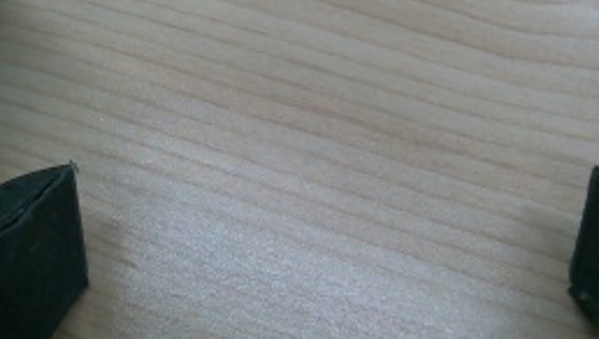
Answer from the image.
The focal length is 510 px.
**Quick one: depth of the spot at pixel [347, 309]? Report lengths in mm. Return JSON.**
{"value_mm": 95}

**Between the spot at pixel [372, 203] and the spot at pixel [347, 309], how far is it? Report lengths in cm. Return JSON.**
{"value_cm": 2.2}

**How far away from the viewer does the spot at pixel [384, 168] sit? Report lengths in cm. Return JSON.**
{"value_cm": 10.7}

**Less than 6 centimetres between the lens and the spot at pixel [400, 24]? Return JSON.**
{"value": false}

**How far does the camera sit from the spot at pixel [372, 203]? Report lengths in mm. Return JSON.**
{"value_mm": 104}

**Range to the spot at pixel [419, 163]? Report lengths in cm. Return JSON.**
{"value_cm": 10.7}

